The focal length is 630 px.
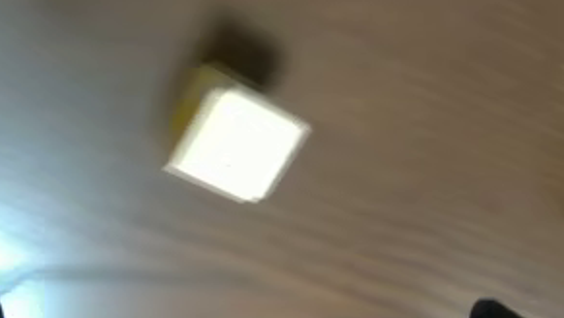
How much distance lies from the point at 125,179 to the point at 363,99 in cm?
9.4

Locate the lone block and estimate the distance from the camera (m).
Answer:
[239,138], 0.194 m

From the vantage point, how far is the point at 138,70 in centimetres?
20.4

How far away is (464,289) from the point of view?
0.994 ft

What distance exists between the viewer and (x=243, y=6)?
20.9 cm

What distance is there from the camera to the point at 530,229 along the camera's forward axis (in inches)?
11.97

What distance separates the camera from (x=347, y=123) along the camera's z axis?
243mm

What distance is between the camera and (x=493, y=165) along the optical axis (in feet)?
0.92

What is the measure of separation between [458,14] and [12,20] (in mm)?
161

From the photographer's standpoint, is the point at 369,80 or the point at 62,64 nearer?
the point at 62,64

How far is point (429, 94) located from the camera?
0.827 feet

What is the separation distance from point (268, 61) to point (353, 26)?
34 millimetres

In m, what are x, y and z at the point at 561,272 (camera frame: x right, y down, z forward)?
(0.136, 0.055, 0.324)

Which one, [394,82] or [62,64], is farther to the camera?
[394,82]

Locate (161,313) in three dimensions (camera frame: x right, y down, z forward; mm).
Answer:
(-47, 59, 245)

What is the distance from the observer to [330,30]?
22.5 centimetres

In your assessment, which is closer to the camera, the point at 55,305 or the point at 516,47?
the point at 55,305
